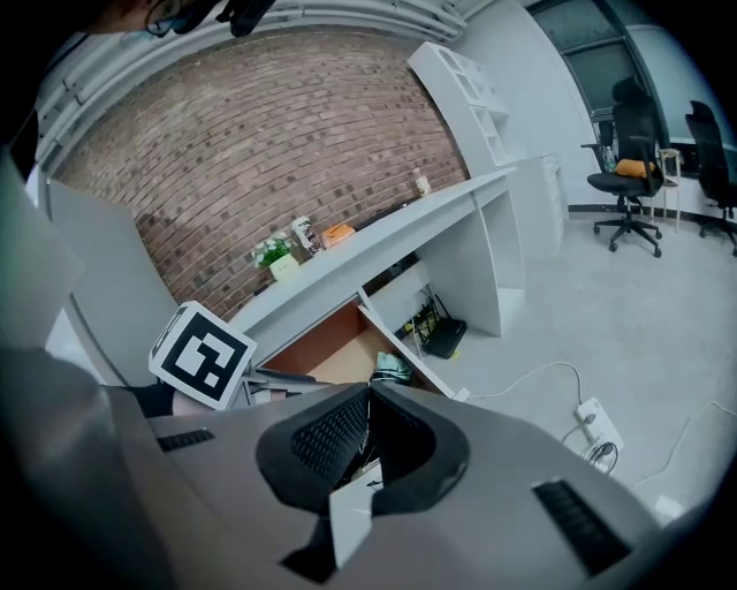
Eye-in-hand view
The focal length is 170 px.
Of the spot at 515,243 and the spot at 433,148, which is a longer way from the camera?
spot at 433,148
How far away does the spot at 381,138 sit from the point where this was shot, in centimetres? Roughly is fine.
83
need distance the spot at 381,138 to the spot at 371,240
Measure in centimetres. Roughly is fine.
98
How far are the spot at 433,148 and the spot at 507,367 from each other, in centimetres? Roughly is fine.
144
Depth to the spot at 507,367, please. Measure in centimetres. Roughly is fine.
61
